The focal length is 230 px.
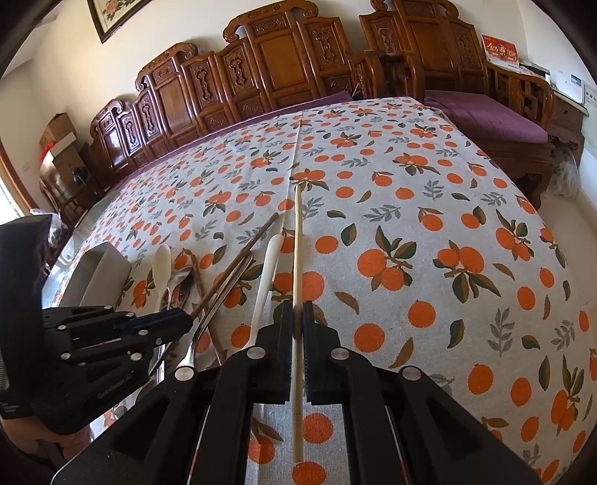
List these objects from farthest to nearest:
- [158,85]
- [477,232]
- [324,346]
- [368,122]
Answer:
[158,85] > [368,122] > [477,232] > [324,346]

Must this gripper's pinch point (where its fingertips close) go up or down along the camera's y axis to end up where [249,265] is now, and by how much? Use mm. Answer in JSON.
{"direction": "up", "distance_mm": 23}

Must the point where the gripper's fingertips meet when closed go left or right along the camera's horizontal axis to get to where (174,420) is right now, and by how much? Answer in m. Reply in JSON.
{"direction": "left", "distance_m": 0.035}

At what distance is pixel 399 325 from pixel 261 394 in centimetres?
11.2

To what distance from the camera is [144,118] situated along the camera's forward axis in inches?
43.75

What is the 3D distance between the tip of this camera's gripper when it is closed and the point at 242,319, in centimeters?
7.2

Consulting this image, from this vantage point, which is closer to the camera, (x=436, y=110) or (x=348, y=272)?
(x=348, y=272)

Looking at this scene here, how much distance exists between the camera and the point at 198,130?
115.5 centimetres

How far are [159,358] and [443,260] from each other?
0.26m

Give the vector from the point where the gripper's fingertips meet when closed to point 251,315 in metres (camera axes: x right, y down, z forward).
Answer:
(-0.039, 0.016, 0.052)

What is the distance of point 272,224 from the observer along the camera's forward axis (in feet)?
0.81

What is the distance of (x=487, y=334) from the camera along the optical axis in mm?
112

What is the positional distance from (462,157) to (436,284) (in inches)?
8.51

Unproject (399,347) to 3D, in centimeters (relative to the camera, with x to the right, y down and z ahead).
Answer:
(6.8, 6.3, 13.3)

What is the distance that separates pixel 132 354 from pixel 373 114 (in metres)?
0.52

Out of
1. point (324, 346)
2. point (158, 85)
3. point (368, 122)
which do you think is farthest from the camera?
point (158, 85)

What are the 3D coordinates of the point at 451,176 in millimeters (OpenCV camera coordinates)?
(185, -90, 221)

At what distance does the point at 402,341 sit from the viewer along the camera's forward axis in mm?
134

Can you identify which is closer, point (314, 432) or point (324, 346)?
point (324, 346)

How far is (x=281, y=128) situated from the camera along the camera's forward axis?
0.46 meters

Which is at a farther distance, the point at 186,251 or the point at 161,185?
the point at 161,185

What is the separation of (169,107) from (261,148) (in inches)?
47.56

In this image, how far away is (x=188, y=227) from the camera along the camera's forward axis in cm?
30.0

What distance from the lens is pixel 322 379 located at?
0.07 m

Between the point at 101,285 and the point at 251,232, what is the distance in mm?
222

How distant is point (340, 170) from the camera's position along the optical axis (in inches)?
11.05

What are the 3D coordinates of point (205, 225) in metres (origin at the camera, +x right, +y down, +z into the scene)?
(-0.123, -0.035, 0.289)
